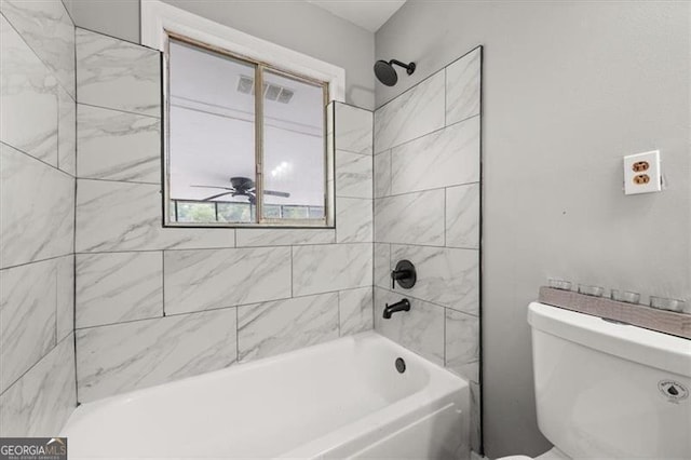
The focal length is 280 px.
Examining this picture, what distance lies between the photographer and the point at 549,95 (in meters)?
1.05

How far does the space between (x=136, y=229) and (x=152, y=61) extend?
79 centimetres

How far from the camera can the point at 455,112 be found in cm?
138

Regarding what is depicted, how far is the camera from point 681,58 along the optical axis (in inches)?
30.1

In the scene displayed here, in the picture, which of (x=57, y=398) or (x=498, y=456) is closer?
(x=57, y=398)

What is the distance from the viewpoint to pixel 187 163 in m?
1.52

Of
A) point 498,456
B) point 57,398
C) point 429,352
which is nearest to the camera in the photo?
point 57,398

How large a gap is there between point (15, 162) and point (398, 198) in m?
1.55

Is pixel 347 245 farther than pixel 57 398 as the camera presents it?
Yes

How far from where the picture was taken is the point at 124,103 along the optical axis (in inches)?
49.7

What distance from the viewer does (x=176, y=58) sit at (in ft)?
4.87

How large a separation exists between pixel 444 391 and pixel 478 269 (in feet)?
1.85

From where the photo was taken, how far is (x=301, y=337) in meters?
1.70

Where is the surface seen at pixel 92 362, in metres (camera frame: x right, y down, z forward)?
(-1.09, 0.57, 1.22)

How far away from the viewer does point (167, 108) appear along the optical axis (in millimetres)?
1420

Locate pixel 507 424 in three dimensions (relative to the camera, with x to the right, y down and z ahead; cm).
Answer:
(69, 82, 119)

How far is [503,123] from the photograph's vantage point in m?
1.20

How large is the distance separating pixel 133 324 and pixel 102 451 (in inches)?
19.1

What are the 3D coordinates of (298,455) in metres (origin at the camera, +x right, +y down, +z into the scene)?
(-0.15, 0.71, 0.90)

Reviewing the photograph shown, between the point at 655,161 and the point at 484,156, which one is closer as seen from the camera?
the point at 655,161

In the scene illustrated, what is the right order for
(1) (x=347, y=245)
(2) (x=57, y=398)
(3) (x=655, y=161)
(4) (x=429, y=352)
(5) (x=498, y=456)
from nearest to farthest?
(3) (x=655, y=161), (2) (x=57, y=398), (5) (x=498, y=456), (4) (x=429, y=352), (1) (x=347, y=245)

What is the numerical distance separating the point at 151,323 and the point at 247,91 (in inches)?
53.0

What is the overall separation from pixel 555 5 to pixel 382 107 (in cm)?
98
